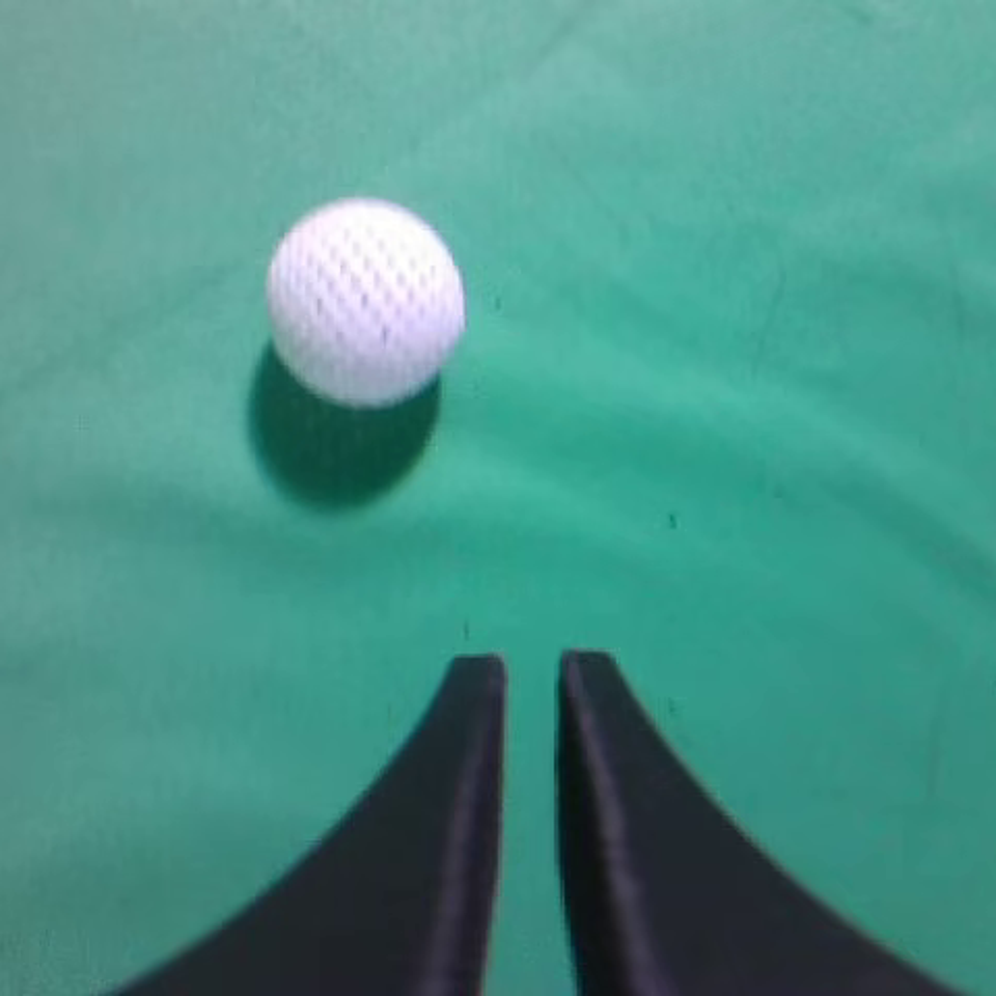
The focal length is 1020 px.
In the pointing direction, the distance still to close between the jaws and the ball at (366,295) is 8.8 cm.
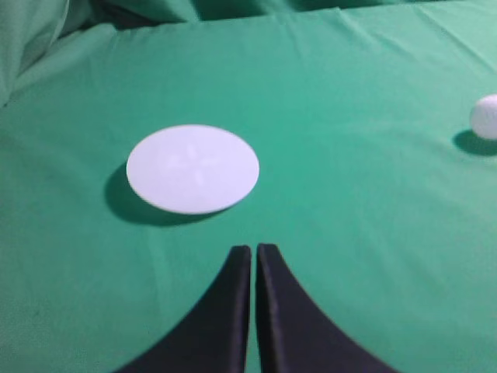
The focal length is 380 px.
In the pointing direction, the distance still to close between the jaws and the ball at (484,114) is 23.4 cm.
